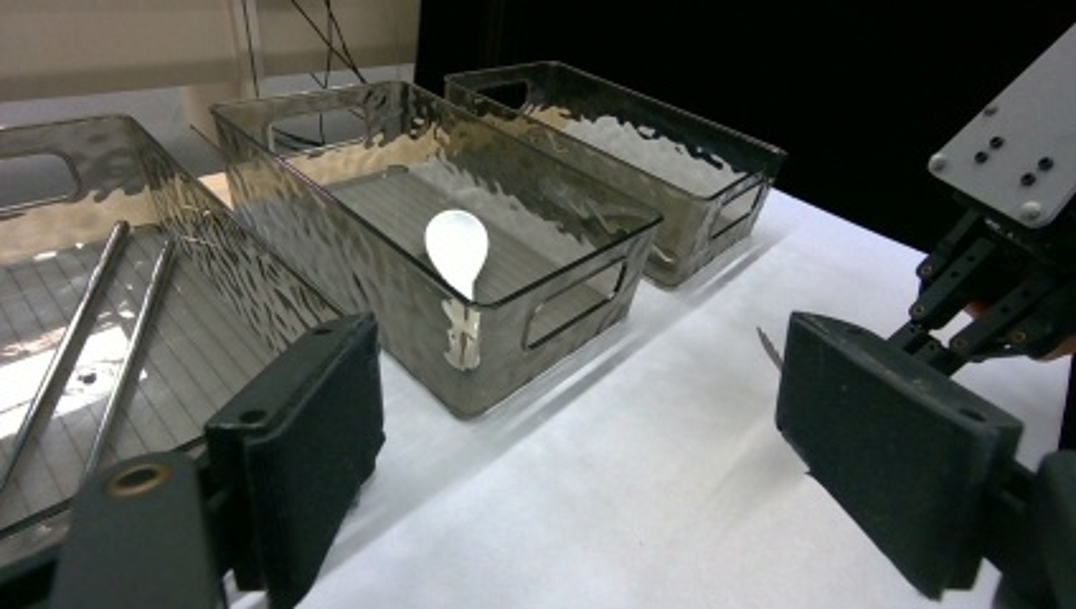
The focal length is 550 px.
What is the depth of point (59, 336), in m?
0.278
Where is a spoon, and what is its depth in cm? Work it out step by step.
Position in the image: (458, 239)
Opposite edges: (427, 242), (483, 260)
Size in the image = √((483 − 427)² + (260 − 242)²) = 59 px
Physical size ≈ 3.9 cm
Depth = focal length × physical size ÷ size in the image = 550 × 3.9 ÷ 59 = 36.4 cm
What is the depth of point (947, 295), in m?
0.274
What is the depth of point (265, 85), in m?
1.576
